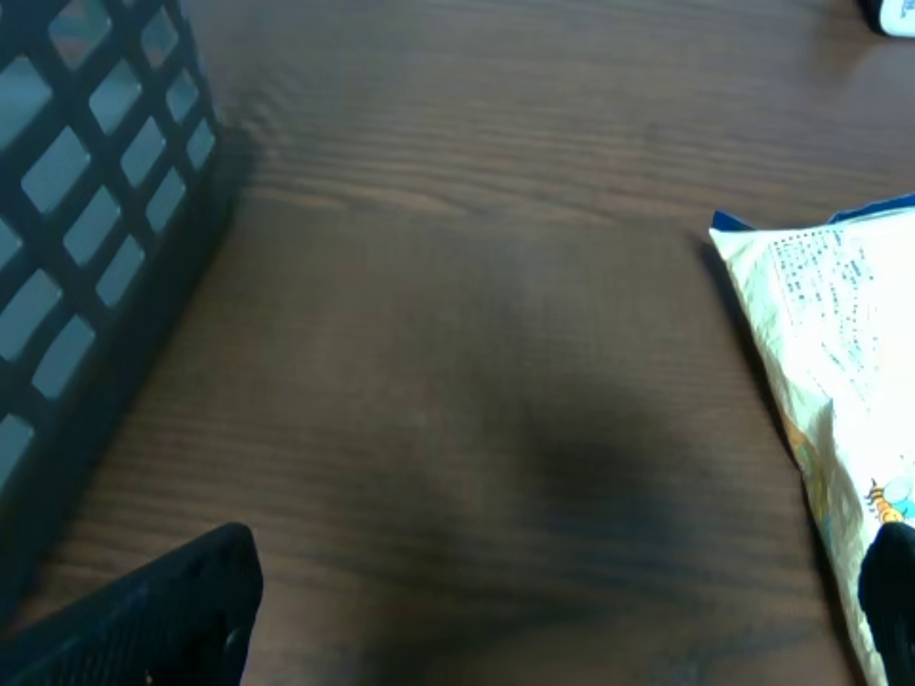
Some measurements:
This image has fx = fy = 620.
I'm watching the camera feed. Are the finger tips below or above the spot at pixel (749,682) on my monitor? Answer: The finger tips appear above the spot at pixel (749,682) in the photo.
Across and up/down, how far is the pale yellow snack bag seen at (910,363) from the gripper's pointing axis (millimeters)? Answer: You'd move 129 millimeters right and 31 millimeters down.
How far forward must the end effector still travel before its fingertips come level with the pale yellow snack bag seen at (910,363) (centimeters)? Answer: Still 12.5 centimeters.
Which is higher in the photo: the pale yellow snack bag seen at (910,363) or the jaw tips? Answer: The pale yellow snack bag seen at (910,363) is higher in the photo.
